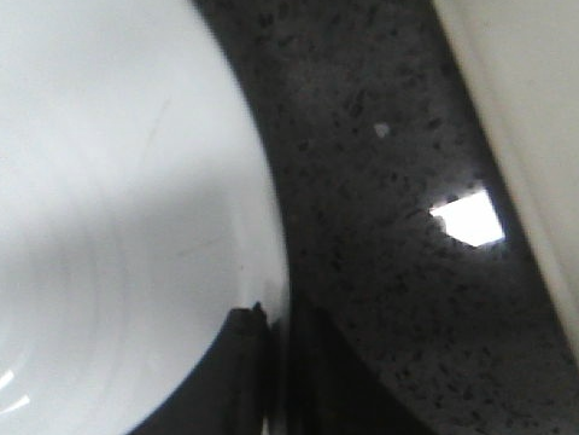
Let me know the depth of pixel (522, 434). Answer in inches. 5 inches
What's the distance to pixel (227, 10) from the camera position? Answer in inches. 5 inches
Please give distance of pixel (522, 434) from pixel (234, 241). Answer in inches. 3 inches
If I drew a straight line from pixel (159, 183) to pixel (10, 378), how long would it be? Answer in inches. 2 inches
what depth is pixel (10, 378) at
Answer in inches. 5 inches
How far off is pixel (234, 241) from whoever took this picture? Answer in inches. 5 inches
